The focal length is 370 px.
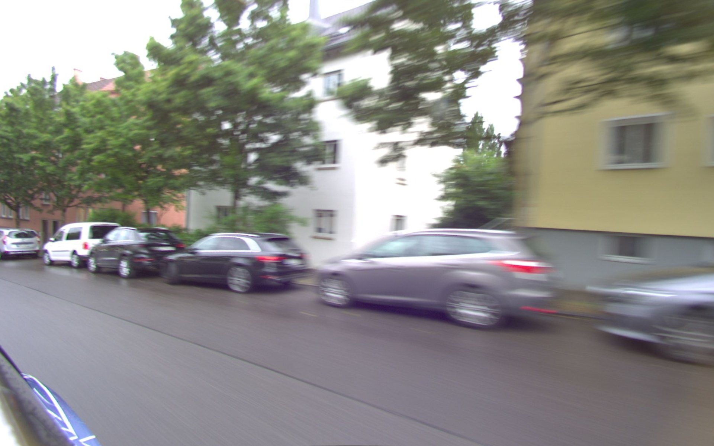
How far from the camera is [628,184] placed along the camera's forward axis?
902 centimetres

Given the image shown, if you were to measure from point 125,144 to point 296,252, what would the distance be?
33.3 feet

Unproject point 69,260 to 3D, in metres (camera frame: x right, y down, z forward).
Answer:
(-11.53, 1.54, 15.18)

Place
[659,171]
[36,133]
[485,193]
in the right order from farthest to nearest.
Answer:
[36,133] → [485,193] → [659,171]

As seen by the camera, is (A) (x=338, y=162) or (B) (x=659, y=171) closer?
(B) (x=659, y=171)

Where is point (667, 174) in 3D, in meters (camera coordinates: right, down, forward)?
(7.28, -1.07, 8.55)

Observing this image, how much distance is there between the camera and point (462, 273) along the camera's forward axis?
220 inches

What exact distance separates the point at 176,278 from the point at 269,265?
3386mm

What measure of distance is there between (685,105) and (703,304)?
4.62 meters

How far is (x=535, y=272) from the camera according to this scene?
5.18 meters

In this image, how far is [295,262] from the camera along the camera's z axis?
9.00 m

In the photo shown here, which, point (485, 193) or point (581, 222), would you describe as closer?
point (581, 222)

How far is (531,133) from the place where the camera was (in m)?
10.5

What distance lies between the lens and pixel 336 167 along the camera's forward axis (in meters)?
15.3

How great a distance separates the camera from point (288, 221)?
12.5m

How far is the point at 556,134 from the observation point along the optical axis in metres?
10.1

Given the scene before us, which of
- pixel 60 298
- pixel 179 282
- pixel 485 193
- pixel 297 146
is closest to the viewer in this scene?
pixel 60 298

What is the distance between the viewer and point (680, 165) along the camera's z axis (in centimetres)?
840

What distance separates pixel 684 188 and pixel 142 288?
14.3 meters

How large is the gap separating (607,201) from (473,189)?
259 inches

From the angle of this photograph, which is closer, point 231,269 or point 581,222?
point 231,269

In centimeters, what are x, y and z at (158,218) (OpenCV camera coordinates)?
(-1426, -25, 2748)

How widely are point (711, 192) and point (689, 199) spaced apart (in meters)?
0.39
